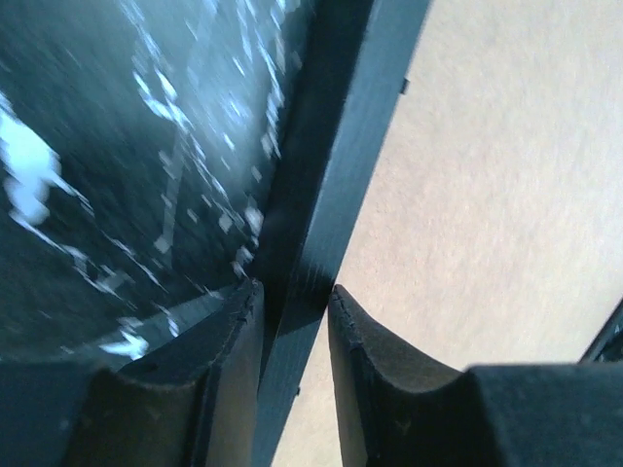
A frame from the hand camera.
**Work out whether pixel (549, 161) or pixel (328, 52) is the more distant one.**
pixel (549, 161)

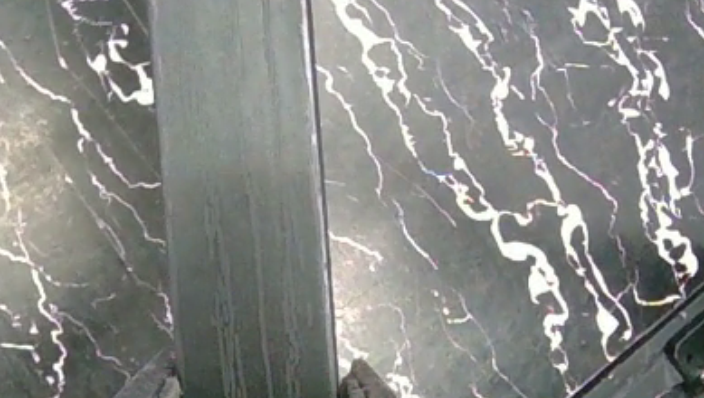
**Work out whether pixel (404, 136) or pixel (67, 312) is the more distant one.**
pixel (404, 136)

